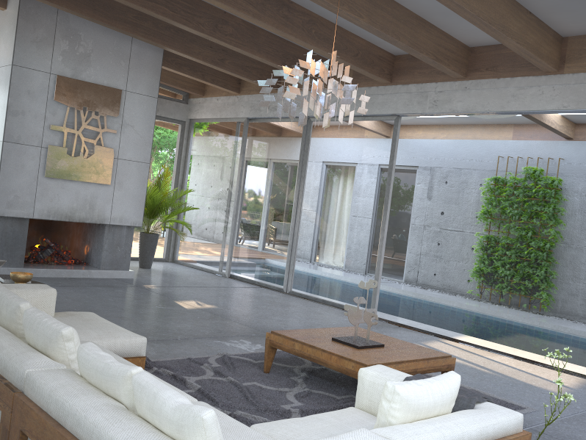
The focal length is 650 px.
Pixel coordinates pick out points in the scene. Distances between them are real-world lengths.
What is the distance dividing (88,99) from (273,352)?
5.30m

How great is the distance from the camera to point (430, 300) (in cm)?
1181

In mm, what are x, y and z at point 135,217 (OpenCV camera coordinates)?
(-2298, -33, 9652)

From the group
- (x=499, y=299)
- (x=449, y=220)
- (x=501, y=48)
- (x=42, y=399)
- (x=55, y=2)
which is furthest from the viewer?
(x=449, y=220)

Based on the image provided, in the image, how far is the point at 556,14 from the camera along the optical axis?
6.28 m

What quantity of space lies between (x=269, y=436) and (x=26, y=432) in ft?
3.50

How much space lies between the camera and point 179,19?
25.6ft

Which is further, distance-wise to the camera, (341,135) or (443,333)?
(341,135)

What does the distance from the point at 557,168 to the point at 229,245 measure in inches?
229

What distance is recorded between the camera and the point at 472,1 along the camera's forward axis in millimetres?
5707

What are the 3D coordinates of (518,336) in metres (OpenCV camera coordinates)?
(3.13, 1.62, 8.92)

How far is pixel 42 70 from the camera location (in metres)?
8.60

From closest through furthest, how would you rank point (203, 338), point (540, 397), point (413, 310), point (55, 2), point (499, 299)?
1. point (540, 397)
2. point (203, 338)
3. point (55, 2)
4. point (413, 310)
5. point (499, 299)

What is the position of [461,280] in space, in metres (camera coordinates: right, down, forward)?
(3.28, 1.19, 12.54)

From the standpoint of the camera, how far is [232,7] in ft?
22.5

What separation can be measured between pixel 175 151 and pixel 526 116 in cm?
635

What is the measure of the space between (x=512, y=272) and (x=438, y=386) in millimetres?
9075

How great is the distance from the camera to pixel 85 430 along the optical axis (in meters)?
2.42

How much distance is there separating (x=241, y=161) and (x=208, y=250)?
1.75 meters

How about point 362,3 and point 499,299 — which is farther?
point 499,299

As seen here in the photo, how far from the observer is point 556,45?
6.74 m

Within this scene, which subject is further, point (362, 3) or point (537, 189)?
point (537, 189)

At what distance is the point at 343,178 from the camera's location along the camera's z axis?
938cm
